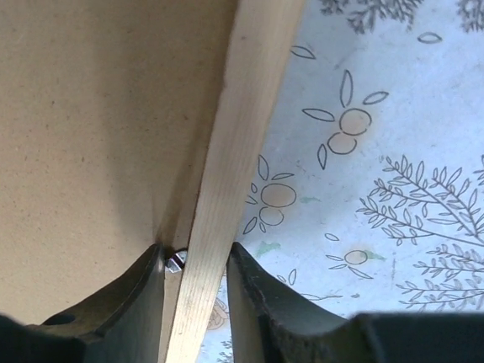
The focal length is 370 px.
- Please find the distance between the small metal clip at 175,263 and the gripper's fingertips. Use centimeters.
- 1.1 cm
